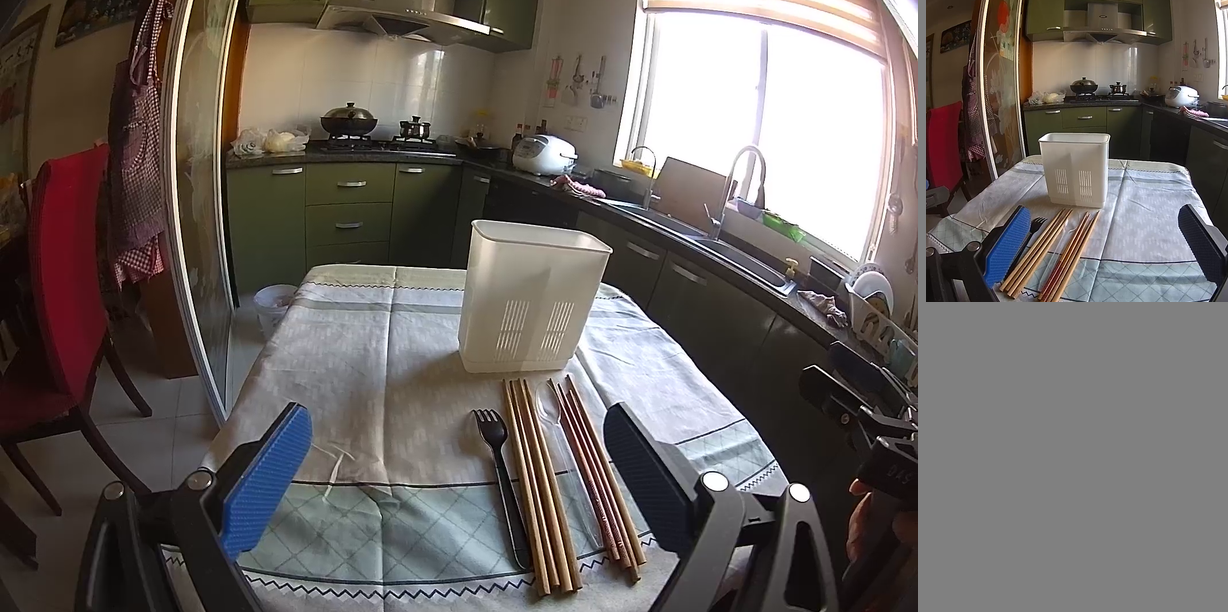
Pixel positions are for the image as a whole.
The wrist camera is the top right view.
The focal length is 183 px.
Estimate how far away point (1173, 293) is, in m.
0.20
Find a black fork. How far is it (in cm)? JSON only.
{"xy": [1036, 226], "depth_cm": 33.2}
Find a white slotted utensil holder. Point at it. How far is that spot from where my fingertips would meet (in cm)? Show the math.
Where the fingertips would meet: pixel (1103, 208), depth ~ 12.9 cm
White slotted utensil holder: pixel (1075, 173), depth ~ 37.1 cm
Ahead = object depth - fingertip depth = 37.1 - 12.9 = 24.2 cm
Right of the fingertips ~ -5.6 cm
Down from the fingertips ~ -0.5 cm
Straight-line distance = sqrt(ahead**2 + right**2 + down**2) = sqrt(24.2**2 + (-5.6)**2 + (-0.5)**2) = 24.8 cm
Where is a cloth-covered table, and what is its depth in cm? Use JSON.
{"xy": [1147, 199], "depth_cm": 42.8}
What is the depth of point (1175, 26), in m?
1.68
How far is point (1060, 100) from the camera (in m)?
1.97
